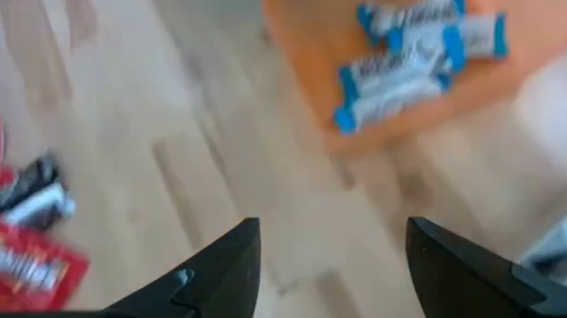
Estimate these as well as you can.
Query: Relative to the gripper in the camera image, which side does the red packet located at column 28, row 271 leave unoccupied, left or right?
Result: right
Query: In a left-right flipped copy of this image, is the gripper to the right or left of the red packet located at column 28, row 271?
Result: left
